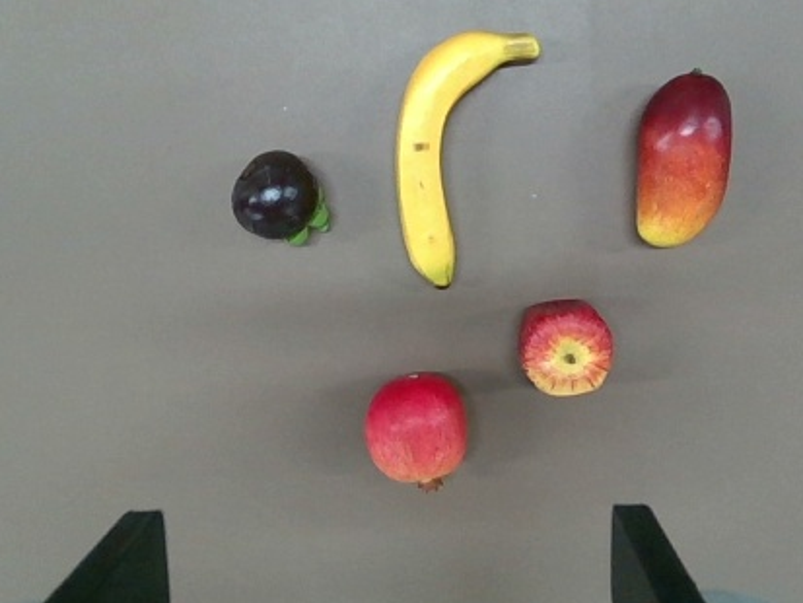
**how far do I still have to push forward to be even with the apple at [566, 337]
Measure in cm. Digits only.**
35.6

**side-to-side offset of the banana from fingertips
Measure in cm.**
2.7 to the right

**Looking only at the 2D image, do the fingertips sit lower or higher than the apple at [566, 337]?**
lower

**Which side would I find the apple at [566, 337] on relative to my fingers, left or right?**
right

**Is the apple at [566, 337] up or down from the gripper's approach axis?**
down

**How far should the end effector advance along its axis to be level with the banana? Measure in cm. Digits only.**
36.7

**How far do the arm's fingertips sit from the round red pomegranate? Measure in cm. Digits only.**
37.7

